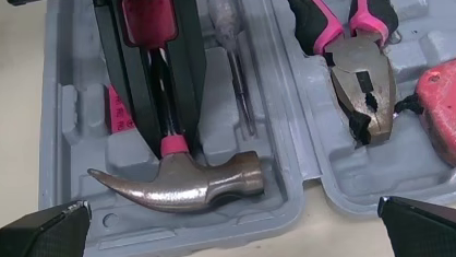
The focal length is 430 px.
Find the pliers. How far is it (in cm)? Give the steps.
Location: (360, 69)
Opposite edges: (300, 44), (394, 12)
Size in pixels = sqrt((394 - 300)^2 + (44 - 12)^2) = 99 px
True size ≈ 4.8 cm
Depth = focal length * true size / size in pixels = 430 * 4.8 / 99 = 20.8 cm
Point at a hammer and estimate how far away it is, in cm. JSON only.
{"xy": [186, 186], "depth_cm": 19.4}
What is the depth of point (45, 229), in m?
0.077
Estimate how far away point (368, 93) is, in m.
0.196
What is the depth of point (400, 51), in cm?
20.8
